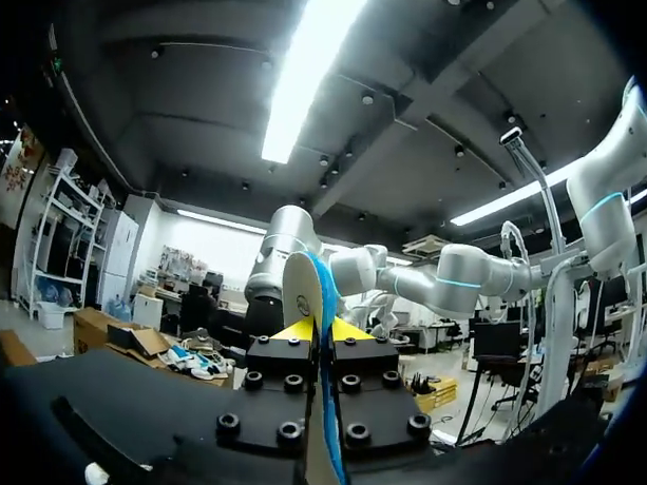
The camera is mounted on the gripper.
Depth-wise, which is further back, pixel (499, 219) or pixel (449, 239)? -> pixel (449, 239)
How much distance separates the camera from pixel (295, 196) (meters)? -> 4.73
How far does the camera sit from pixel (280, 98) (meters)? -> 1.43
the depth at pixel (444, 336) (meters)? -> 5.31
